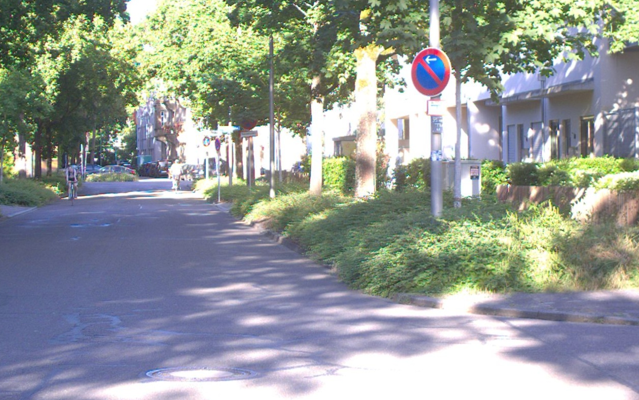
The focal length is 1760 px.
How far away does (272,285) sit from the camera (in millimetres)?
20476

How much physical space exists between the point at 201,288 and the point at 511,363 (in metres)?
8.15

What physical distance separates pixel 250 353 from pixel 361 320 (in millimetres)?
2660

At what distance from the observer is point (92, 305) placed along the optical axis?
17760mm

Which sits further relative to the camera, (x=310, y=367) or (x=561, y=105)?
(x=561, y=105)

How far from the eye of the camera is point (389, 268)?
21018 mm

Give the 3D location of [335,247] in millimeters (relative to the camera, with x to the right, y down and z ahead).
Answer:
(247, 729, 27344)

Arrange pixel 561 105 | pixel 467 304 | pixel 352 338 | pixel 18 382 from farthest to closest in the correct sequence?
1. pixel 561 105
2. pixel 467 304
3. pixel 352 338
4. pixel 18 382

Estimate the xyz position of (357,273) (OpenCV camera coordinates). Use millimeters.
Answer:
(493, 941, 22638)

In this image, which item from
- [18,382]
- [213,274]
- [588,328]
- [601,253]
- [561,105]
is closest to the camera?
[18,382]

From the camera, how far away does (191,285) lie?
2026cm

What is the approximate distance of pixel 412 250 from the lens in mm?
20259

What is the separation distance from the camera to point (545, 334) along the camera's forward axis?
14.6 m

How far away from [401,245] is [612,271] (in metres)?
2.66

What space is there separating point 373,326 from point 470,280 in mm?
4528

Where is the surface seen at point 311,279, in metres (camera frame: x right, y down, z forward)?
(-0.10, 0.98, 21.96)

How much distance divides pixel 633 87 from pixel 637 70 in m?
0.45

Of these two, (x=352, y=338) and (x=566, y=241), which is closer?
(x=352, y=338)

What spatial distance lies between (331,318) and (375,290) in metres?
4.08

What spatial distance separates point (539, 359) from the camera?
12752mm

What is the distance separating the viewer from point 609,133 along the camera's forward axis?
157ft

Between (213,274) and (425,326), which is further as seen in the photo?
(213,274)

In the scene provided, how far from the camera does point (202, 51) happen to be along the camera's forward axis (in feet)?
231
